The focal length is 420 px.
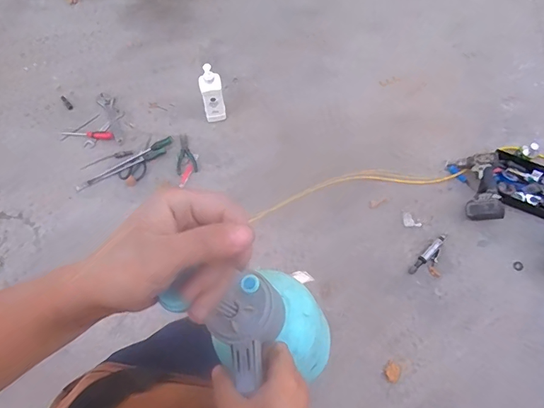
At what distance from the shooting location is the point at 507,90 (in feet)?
5.767

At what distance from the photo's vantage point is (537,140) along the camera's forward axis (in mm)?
1672

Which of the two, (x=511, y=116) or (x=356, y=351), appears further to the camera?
(x=511, y=116)

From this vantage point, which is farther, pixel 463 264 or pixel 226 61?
pixel 226 61

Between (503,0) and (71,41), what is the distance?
6.568 ft

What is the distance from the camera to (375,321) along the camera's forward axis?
148.3 centimetres

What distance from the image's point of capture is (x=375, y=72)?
5.904 feet

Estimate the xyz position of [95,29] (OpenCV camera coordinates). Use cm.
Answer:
(-84.4, -83.7, 195.7)

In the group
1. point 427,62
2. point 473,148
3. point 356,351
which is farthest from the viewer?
point 427,62

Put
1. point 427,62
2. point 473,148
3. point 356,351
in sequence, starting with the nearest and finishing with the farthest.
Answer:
1. point 356,351
2. point 473,148
3. point 427,62

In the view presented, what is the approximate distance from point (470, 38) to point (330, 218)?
1.053m

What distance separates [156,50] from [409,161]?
4.055 feet

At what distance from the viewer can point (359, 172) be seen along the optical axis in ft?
5.531

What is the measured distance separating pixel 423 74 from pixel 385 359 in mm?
1170

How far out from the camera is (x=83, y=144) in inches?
67.81

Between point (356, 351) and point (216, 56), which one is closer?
point (356, 351)

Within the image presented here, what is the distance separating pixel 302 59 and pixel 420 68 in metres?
0.509

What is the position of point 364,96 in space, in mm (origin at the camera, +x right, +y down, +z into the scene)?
(391, -456, 1775)

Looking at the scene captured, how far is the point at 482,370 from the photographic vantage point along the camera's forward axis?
142.4cm

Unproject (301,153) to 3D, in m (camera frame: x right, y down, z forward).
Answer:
(0.122, -0.211, 1.729)

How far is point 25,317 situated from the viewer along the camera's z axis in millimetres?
283

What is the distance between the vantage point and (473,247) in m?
1.571

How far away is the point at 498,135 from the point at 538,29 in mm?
614
